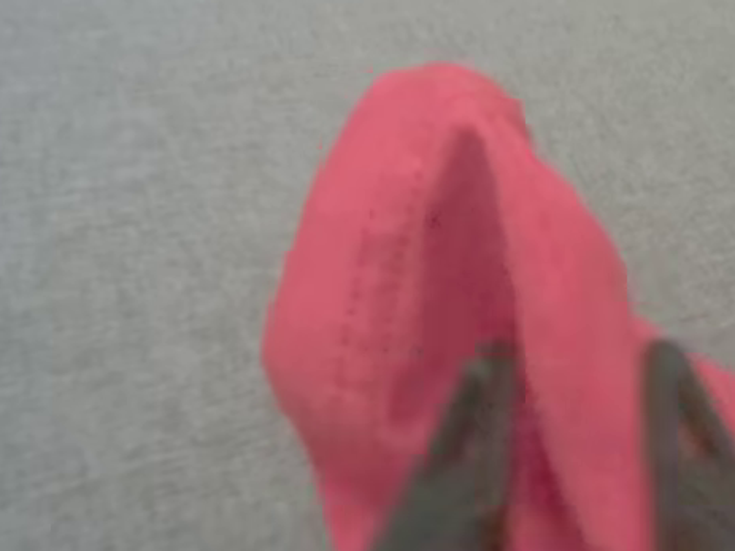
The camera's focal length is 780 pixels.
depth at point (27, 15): 0.22 m.
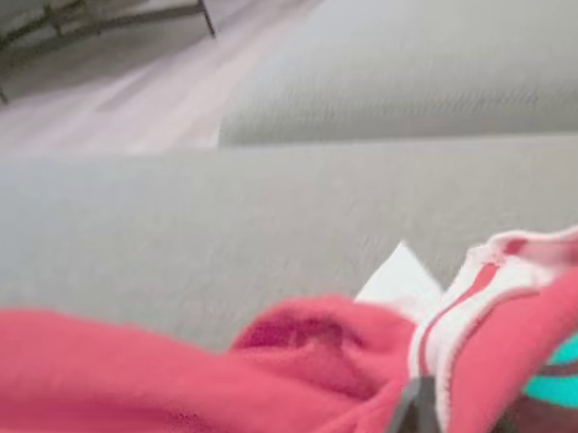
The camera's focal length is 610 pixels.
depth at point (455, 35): 0.61 m.
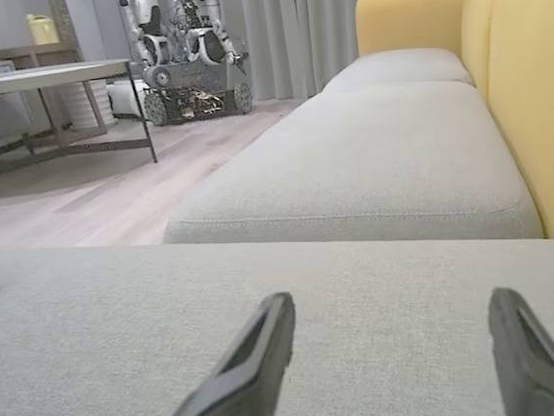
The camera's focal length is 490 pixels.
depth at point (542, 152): 0.66 m.
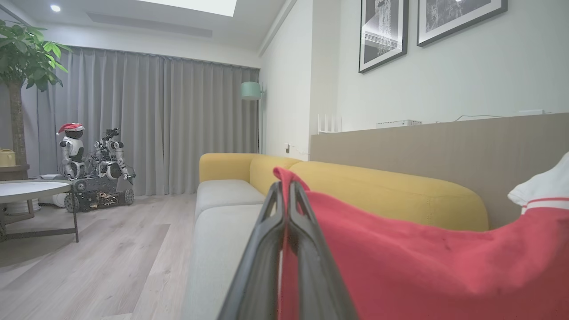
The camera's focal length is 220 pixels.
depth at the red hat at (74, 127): 2.64 m.
